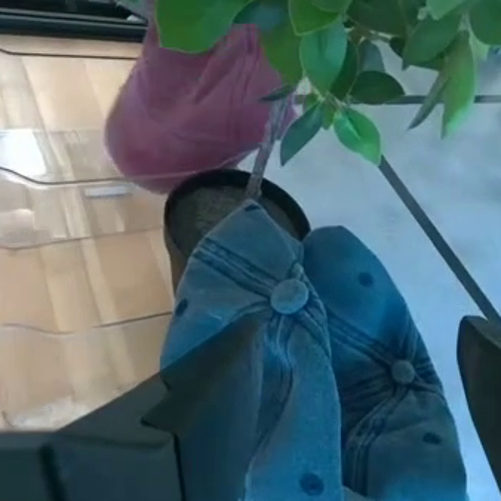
- EE-frame delta to the blue denim hats at (314, 400): 10 mm to the left, then 61 mm down, then 65 mm forward
